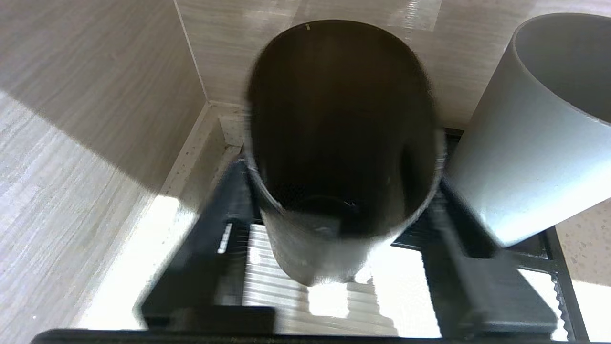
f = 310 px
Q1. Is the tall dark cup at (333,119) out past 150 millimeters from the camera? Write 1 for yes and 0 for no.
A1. 0

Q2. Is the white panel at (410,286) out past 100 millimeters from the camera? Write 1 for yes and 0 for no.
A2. 1

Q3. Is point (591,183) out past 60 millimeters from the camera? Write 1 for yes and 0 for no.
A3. 1

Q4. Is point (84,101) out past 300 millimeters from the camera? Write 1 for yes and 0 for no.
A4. 0

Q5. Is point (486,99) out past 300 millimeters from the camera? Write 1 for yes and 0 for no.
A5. 0

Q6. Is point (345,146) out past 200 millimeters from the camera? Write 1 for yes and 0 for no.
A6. 0

